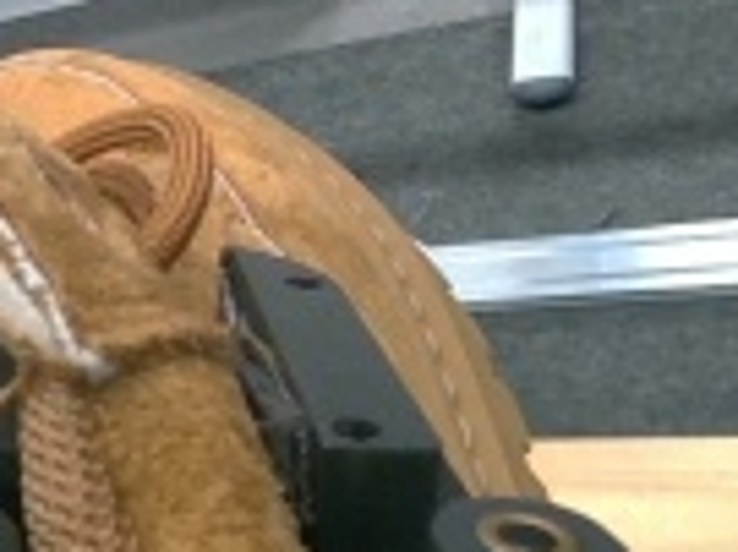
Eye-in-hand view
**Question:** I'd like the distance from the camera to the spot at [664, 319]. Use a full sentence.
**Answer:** The spot at [664, 319] appears at a camera distance of 125.2cm.

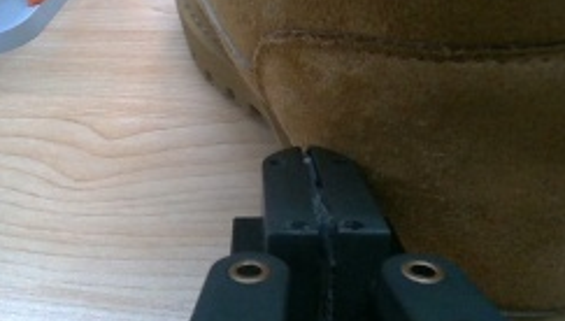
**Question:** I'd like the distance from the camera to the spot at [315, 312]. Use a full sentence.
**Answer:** The spot at [315, 312] appears at a camera distance of 8.1cm.

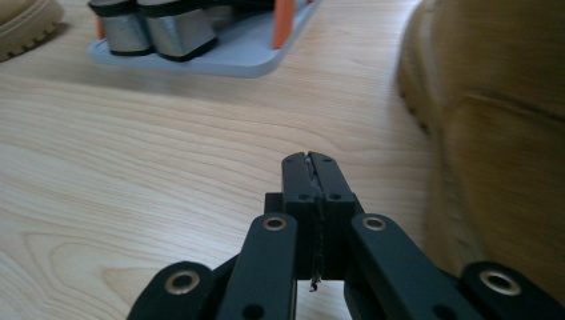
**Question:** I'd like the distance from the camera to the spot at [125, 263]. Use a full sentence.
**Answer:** The spot at [125, 263] appears at a camera distance of 16.1cm.

